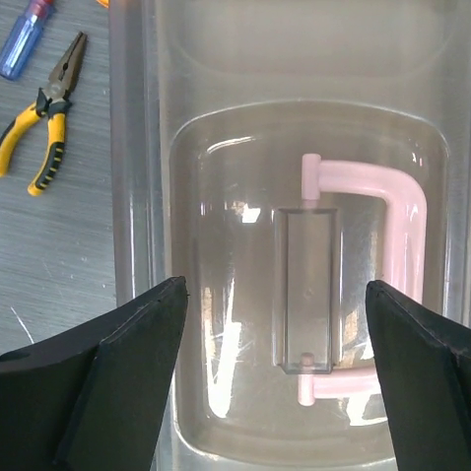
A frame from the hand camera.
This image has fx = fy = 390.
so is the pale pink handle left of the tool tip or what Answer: no
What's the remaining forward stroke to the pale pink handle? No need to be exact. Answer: around 53 millimeters
